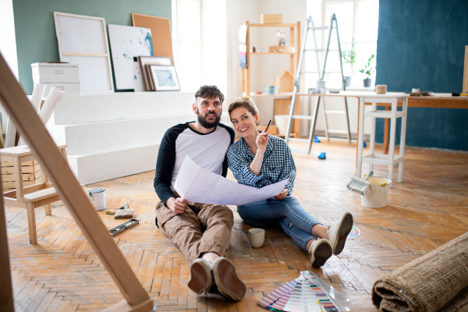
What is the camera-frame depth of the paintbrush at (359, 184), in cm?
295.5
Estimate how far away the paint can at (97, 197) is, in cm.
300.4
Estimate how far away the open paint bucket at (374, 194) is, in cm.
298.8
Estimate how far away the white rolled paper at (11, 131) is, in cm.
341.2
